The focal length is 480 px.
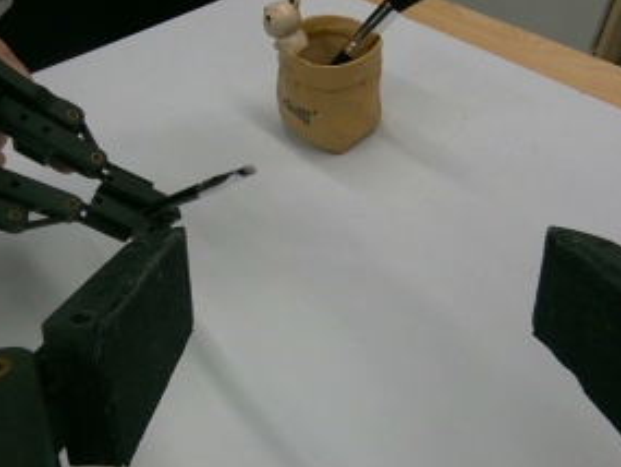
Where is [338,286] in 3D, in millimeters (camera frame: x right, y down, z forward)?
(18, 33, 292)

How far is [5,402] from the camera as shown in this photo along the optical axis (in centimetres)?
5.8

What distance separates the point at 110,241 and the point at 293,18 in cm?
19.9

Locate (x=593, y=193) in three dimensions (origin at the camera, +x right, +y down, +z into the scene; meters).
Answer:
(0.197, -0.028, 0.322)

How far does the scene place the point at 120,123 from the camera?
0.422m

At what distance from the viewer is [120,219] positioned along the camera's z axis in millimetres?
222

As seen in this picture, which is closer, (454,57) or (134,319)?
(134,319)

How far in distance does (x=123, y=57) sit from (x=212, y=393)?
0.394 metres

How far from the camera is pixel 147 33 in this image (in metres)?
0.534

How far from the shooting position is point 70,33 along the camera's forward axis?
944 mm

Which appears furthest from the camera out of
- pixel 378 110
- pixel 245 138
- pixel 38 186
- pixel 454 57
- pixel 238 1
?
pixel 238 1

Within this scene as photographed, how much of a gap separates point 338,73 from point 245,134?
0.113 metres

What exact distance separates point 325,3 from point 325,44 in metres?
0.214

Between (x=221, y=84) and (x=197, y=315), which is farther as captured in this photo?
(x=221, y=84)

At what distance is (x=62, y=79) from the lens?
0.481m

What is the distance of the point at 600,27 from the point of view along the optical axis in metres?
1.305

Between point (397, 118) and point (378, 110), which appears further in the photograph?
point (397, 118)

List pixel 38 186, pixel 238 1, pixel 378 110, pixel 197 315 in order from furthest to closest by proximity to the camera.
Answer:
pixel 238 1, pixel 378 110, pixel 197 315, pixel 38 186

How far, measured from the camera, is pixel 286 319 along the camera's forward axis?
0.921 feet

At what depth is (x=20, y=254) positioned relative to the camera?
1.087 ft

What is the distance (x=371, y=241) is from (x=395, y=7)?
0.515 feet

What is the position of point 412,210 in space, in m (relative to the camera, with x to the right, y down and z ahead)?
(0.071, -0.016, 0.327)

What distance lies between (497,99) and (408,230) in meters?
0.169
